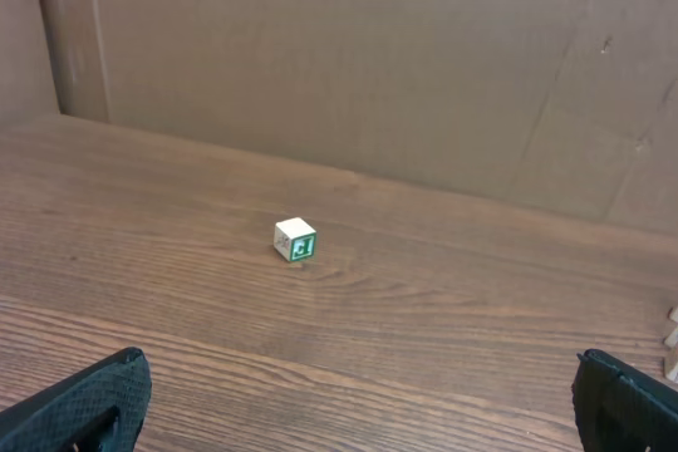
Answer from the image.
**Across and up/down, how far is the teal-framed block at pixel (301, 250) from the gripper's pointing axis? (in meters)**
0.054 m left; 0.125 m down.

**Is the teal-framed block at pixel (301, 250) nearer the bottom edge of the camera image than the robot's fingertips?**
No.

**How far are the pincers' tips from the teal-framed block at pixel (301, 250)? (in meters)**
Roughly 0.310 m.

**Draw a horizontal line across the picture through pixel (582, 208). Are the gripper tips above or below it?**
Below.

